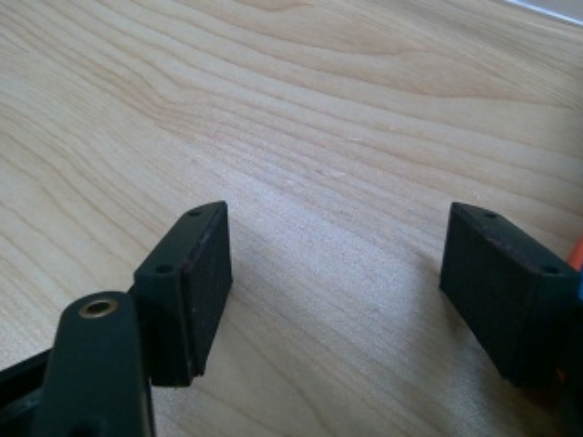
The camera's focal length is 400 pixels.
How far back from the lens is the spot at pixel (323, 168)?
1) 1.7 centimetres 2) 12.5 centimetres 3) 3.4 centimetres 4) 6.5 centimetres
2) 12.5 centimetres
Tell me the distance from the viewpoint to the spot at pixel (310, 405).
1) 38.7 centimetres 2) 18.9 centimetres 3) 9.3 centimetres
3) 9.3 centimetres
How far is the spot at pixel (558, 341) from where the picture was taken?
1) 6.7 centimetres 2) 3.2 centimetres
1) 6.7 centimetres
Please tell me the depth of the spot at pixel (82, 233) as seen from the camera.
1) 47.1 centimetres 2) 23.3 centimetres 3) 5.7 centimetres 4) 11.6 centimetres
4) 11.6 centimetres
